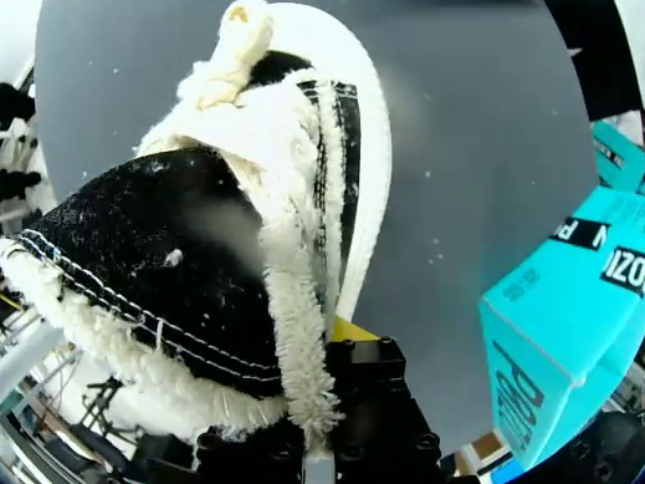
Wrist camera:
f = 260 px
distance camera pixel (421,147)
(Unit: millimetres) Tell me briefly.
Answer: Approximately 196 millimetres.
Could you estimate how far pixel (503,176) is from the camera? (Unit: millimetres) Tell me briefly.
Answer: 208 millimetres, roughly.
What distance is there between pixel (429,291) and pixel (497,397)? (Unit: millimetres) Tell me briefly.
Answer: ~252 millimetres
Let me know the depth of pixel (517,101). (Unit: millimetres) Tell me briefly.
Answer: 185 millimetres or so.
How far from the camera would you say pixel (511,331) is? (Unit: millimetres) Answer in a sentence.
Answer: That's 187 millimetres.
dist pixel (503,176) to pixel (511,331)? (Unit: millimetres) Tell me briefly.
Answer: 149 millimetres
